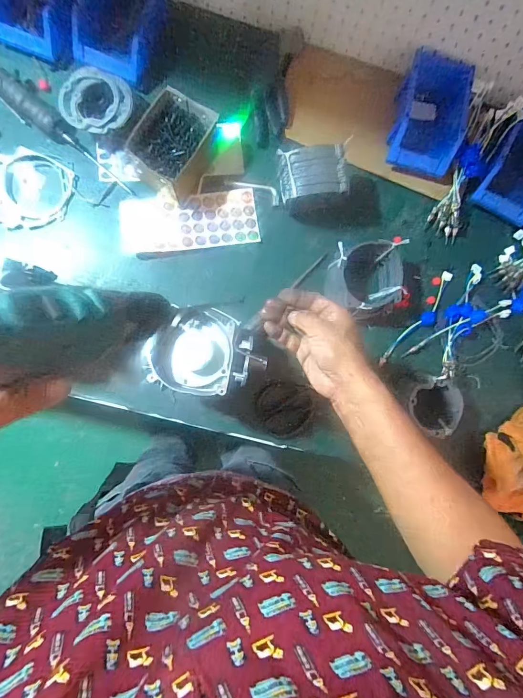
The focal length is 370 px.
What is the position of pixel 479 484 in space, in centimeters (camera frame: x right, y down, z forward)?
(43.2, 26.9, 74.2)

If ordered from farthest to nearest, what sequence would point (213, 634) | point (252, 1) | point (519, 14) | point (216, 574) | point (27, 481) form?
point (27, 481) → point (252, 1) → point (519, 14) → point (216, 574) → point (213, 634)

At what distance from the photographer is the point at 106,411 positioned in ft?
4.533

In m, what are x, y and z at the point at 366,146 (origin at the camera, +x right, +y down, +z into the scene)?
(0.202, -0.387, 0.717)

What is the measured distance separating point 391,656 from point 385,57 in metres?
0.884

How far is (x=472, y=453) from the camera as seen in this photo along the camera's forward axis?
0.753 meters

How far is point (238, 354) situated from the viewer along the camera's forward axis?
1.687ft

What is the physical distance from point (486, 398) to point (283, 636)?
2.305 feet

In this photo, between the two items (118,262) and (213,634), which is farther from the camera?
(118,262)

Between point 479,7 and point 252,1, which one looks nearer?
point 479,7

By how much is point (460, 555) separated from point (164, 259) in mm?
613

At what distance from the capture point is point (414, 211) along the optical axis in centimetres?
72.6

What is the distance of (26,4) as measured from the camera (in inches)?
24.34

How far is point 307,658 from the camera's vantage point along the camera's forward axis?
0.604ft

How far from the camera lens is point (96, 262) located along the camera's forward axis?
2.280ft

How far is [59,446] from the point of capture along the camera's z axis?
1.392 m

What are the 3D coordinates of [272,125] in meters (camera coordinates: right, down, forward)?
(0.020, -0.417, 0.699)

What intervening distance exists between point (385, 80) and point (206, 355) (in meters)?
0.657

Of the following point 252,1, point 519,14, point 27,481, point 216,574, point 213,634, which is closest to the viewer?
point 213,634

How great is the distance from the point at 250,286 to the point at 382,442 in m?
0.419

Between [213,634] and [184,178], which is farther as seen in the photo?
[184,178]

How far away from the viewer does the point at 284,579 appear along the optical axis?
0.765ft

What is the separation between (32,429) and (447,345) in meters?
1.388
